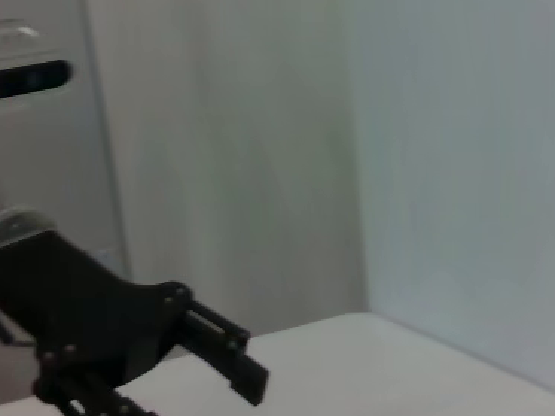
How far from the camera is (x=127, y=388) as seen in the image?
80.3cm

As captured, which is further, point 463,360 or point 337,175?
point 337,175

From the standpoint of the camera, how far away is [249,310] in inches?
61.07

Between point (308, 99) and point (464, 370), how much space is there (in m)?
0.570

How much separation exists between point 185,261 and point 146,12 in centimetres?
47.2

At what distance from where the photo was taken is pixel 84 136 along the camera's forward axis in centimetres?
196.1

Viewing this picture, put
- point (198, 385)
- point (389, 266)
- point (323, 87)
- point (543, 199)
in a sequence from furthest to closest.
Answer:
point (323, 87) → point (389, 266) → point (198, 385) → point (543, 199)

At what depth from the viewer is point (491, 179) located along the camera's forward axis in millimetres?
736

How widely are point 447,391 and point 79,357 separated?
36.6 cm

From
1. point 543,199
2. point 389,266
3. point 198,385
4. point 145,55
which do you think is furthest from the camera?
point 145,55

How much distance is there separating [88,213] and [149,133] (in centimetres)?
30.1

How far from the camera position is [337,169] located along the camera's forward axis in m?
1.223

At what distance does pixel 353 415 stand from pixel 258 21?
76.5cm

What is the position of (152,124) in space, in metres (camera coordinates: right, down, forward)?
(-0.240, -0.161, 1.762)

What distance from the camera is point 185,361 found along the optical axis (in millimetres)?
848

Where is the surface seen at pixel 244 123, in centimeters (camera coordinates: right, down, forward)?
(-5.2, -13.5, 143.3)

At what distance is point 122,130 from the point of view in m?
1.910

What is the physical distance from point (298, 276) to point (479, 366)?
61.2 centimetres

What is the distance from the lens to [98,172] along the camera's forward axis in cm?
198.9

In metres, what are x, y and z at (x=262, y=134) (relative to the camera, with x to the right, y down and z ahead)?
(-0.023, -0.112, 1.387)

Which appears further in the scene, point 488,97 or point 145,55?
point 145,55

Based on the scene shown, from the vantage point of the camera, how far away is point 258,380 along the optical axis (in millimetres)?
511
